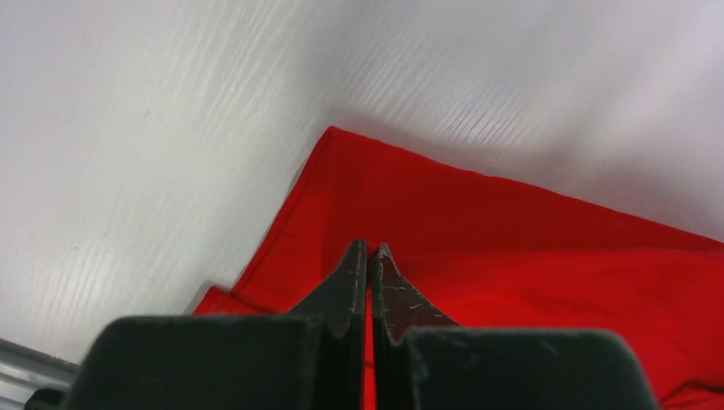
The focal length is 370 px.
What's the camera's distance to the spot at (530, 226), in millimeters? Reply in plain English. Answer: About 217 millimetres from the camera.
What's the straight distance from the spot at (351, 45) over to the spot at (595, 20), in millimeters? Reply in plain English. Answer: Roughly 114 millimetres in a straight line.
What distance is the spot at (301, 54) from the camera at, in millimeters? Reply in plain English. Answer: Roughly 176 millimetres.
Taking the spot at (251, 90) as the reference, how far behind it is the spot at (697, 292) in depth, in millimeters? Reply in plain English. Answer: The spot at (697, 292) is 59 millimetres farther back.
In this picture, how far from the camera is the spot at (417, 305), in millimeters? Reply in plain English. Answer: 85 millimetres, roughly.
